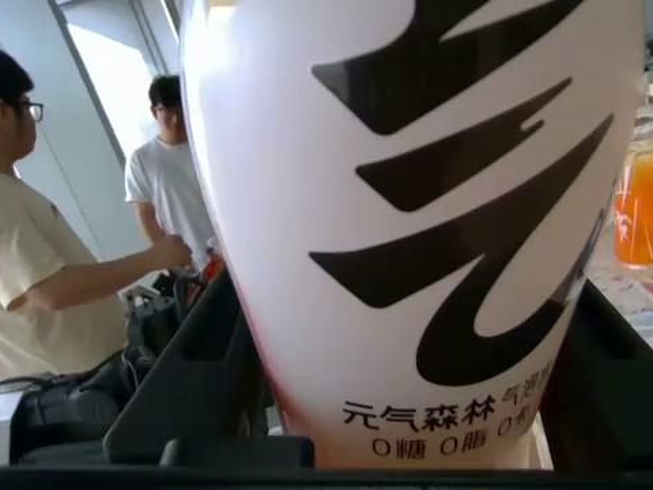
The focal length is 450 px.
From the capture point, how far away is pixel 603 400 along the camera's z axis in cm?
6.7

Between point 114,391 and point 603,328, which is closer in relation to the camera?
point 603,328

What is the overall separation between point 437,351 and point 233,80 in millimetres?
47

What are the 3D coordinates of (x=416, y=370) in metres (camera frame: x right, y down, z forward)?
(0.014, 0.019, 0.068)

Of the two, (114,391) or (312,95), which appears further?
(114,391)

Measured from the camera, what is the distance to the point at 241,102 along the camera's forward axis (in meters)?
0.054

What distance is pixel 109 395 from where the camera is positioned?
0.509 m

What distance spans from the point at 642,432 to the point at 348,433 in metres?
0.046

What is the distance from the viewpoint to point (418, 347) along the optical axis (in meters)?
0.066

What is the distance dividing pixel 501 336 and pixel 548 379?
0.030m

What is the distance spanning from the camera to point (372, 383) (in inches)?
2.77

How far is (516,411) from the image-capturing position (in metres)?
0.078

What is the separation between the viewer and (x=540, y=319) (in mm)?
66

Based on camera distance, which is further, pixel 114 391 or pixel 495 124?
pixel 114 391

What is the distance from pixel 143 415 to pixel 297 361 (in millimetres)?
25

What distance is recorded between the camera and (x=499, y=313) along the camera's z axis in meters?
0.064

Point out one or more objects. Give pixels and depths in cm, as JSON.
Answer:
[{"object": "bottle", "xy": [418, 217], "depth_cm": 5.5}]

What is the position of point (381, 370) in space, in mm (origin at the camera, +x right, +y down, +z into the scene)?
(9, 20, 69)
